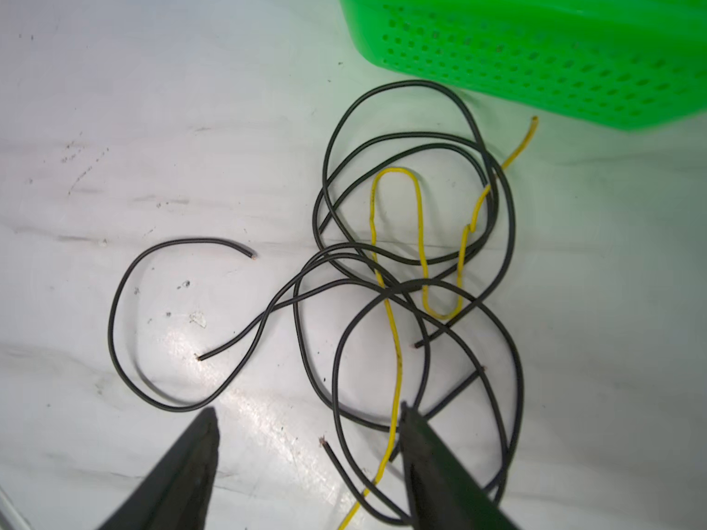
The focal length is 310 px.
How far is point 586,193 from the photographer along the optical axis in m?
0.201

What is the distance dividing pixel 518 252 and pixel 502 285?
0.021 metres

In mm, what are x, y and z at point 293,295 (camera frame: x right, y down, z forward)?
(-40, 19, 200)

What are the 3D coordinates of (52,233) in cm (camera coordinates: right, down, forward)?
(-23.3, -2.3, 20.7)

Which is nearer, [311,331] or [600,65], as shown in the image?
[600,65]

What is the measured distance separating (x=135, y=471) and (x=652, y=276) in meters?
0.331

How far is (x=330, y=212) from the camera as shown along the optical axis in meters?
0.201

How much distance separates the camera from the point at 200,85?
0.214m

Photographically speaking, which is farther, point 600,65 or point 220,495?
point 220,495

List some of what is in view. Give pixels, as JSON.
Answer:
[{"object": "thin black cables", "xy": [398, 89]}]

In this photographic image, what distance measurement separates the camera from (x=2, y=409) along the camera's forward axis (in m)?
0.197

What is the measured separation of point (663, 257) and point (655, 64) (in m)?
0.104

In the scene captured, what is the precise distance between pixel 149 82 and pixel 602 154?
0.310 meters

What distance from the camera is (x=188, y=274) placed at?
0.662 feet

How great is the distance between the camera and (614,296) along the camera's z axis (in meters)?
0.196

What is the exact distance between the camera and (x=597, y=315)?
0.195 m

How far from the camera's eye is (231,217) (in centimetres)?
20.5
